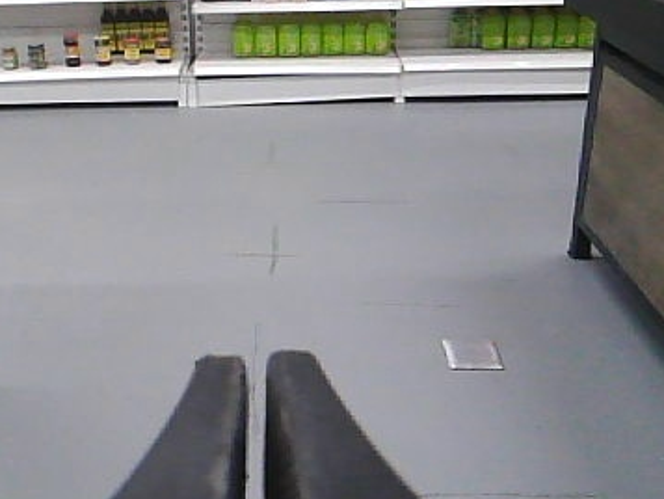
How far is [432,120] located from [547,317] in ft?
5.261

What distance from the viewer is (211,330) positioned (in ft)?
6.869

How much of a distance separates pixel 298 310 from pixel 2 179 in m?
1.368

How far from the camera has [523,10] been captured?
3961 mm

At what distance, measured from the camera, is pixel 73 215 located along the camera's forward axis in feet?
8.944

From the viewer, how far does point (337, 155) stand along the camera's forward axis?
3.263 m

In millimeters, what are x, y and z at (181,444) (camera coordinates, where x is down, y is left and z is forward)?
(20, 15, 93)

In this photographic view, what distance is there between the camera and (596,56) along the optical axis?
225.4 centimetres

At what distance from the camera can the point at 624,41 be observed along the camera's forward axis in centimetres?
187.7

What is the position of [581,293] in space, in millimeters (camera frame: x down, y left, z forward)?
(102, -594, 2296)

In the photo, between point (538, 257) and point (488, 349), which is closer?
point (488, 349)

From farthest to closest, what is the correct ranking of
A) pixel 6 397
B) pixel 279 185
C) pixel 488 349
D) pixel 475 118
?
1. pixel 475 118
2. pixel 279 185
3. pixel 488 349
4. pixel 6 397

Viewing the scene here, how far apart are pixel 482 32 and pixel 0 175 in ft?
6.988

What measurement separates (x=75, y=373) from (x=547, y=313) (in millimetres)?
1080

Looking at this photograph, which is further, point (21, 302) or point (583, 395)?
point (21, 302)

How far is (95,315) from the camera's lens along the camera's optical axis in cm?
215.6

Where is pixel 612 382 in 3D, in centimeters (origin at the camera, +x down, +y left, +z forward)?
(26.4, -55.8, 193.8)

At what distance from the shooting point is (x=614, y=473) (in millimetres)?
1672

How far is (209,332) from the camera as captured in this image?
2094 mm

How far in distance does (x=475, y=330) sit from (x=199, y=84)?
6.887ft

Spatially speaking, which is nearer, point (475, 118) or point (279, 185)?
point (279, 185)

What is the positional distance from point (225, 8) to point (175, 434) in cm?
385.6

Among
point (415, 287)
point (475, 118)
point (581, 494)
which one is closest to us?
point (581, 494)
